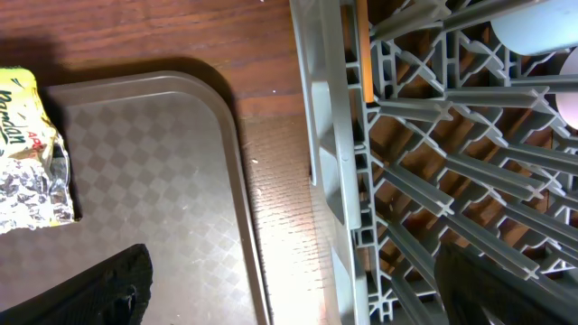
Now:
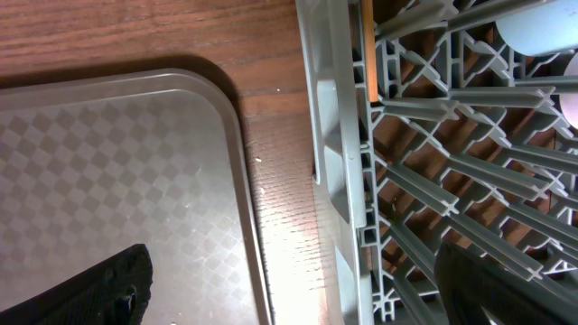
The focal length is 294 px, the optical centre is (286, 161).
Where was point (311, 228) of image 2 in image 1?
[308, 229]
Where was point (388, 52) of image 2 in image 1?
[384, 53]
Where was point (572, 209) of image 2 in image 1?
[569, 208]
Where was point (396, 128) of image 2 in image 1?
[392, 129]
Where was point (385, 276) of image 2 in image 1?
[382, 277]
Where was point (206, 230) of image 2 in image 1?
[203, 232]
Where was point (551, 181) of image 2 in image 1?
[548, 180]
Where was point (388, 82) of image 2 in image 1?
[384, 83]
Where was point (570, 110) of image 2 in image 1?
[566, 109]
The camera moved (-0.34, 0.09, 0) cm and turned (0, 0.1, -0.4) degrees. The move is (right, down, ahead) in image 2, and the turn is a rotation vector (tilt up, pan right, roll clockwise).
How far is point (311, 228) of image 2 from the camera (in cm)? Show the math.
In image 1: (308, 229)
Lens distortion: small
Corrected for the turn = (308, 229) rotated by (0, -0.1, 0.4) degrees = (307, 229)
Disparity in x = 307 - 311 = -4 px, too small to triangulate
Depth ≈ 26.4 cm
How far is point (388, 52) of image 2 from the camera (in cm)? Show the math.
In image 1: (384, 53)
Lens distortion: small
Corrected for the turn = (384, 53) rotated by (0, -0.1, 0.4) degrees = (384, 54)
Disparity in x = 384 - 388 = -4 px, too small to triangulate
Depth ≈ 21.8 cm
